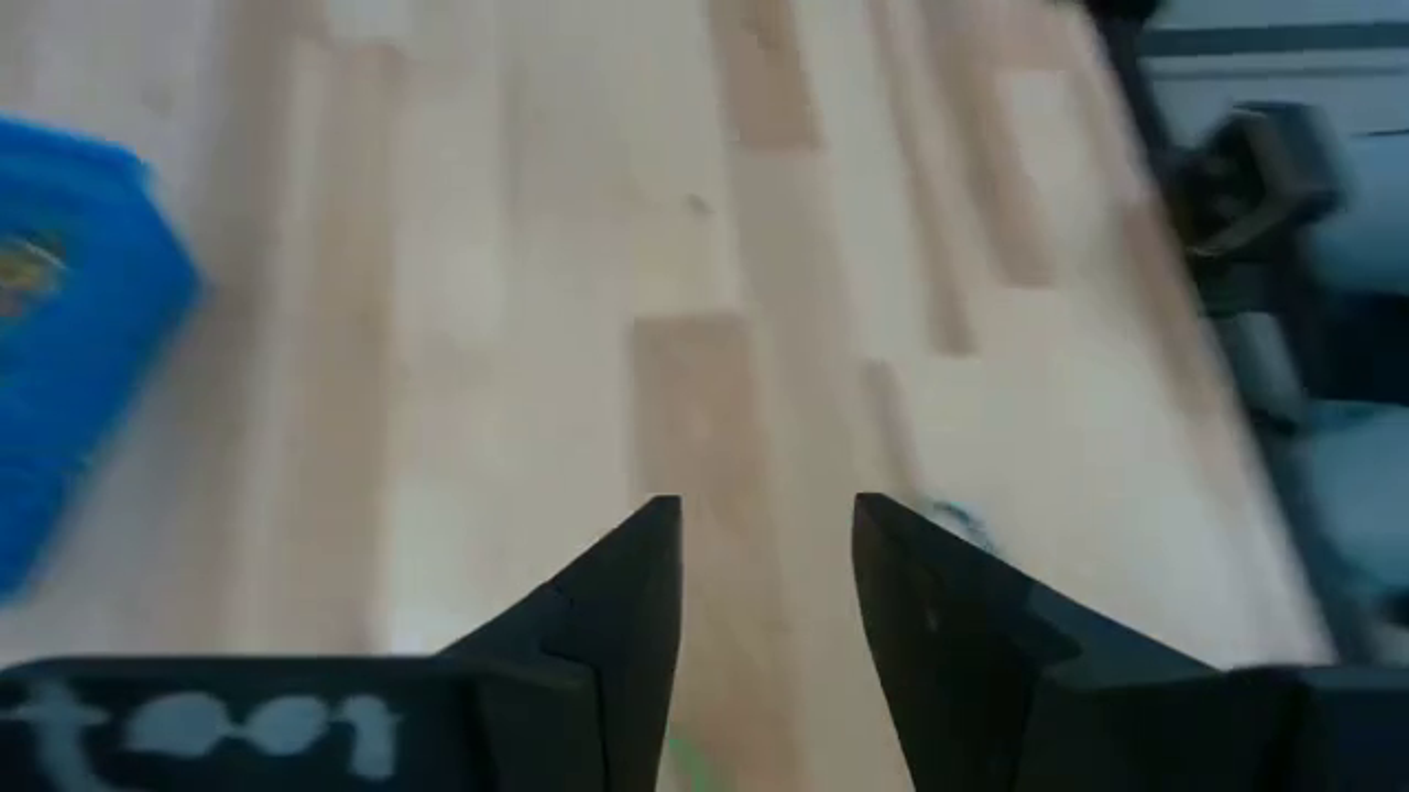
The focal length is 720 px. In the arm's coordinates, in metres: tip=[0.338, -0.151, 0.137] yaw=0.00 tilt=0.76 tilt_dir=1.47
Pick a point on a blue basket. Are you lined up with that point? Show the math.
Blue basket: pixel (100, 284)
Spot straight below the gripper: (701, 626)
Offset right in the image ≈ -0.189 m
Offset up in the image ≈ 0.094 m
Image right, in the arm's axes = (cos(yaw), sin(yaw)) = (cos(0.00), sin(0.00)) = (1.000, 0.000)
Image up, in the arm's axes = (-sin(yaw), cos(yaw)) = (0.000, 1.000)
Move = offset right × image right + offset up × image up = -0.189 × (1.000, 0.000) + 0.094 × (0.000, 1.000) = (-0.189, 0.094) m
Target = tip + move = (0.338, -0.151) + (-0.189, 0.094) = (0.149, -0.057) m
Distance to move = √((-0.189)² + 0.094²) = 0.211 m
Lined up (within 0.02 m)? 0.211 ≥ 0.02, so no
